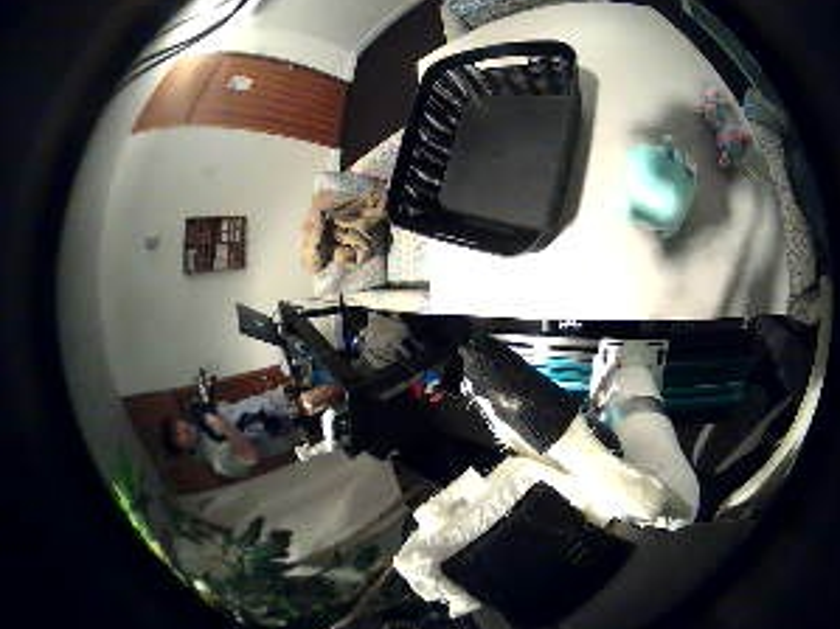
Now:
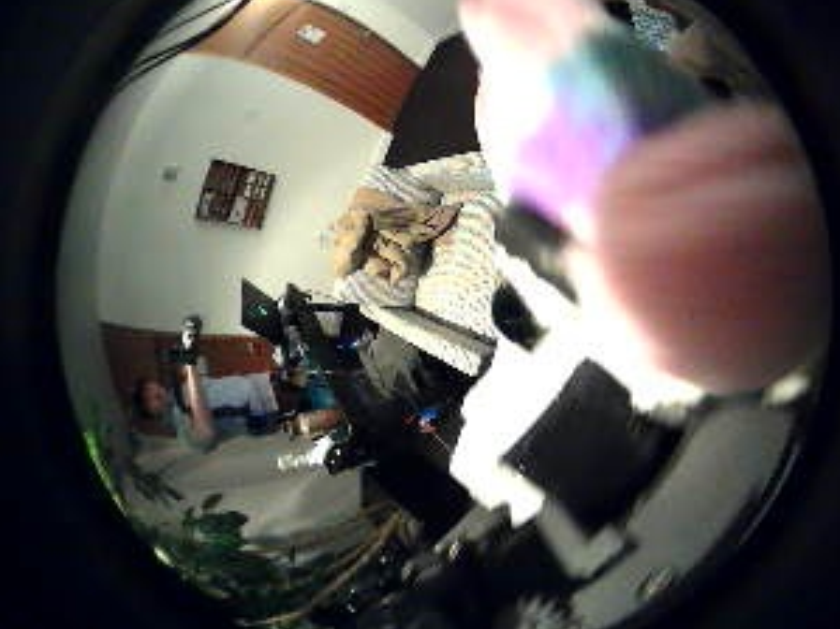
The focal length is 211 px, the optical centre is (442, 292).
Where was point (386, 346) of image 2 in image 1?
[377, 330]
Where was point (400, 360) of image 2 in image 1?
[391, 337]
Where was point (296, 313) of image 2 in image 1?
[290, 322]
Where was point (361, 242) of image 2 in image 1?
[322, 237]
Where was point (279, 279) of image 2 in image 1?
[274, 309]
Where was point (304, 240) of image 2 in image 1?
[286, 264]
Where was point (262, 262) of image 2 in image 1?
[253, 295]
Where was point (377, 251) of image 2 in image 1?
[339, 240]
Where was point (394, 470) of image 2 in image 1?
[422, 451]
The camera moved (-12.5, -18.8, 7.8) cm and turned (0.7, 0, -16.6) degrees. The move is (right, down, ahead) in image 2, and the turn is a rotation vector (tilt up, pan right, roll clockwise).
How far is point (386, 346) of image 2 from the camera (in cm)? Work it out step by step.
Same point in image 1: (377, 330)
Lens distortion: small
With the camera's turn undone = (377, 330) rotated by (-0.7, 0, 16.6) degrees = (368, 312)
Shift in y = 312 − 346 = -34 px
Pixels from centre = 312 − 292 = 20 px
Depth = (focal length × move down − pixels from centre × move ahead) ÷ shift = (211 × (-18.8) − 20 × 7.8) ÷ (-34) = (-3966.8 − 156) ÷ (-34) = -4122.8 ÷ (-34) = 121.3 cm
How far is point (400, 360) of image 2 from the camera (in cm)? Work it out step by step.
Same point in image 1: (391, 337)
Lens distortion: small
With the camera's turn undone = (391, 337) rotated by (-0.7, 0, 16.6) degrees = (380, 323)
Shift in y = 323 − 360 = -37 px
Pixels from centre = 323 − 292 = 31 px
Depth = (focal length × move down − pixels from centre × move ahead) ÷ shift = (211 × (-18.8) − 31 × 7.8) ÷ (-37) = (-3966.8 − 241.8) ÷ (-37) = -4208.6 ÷ (-37) = 113.7 cm
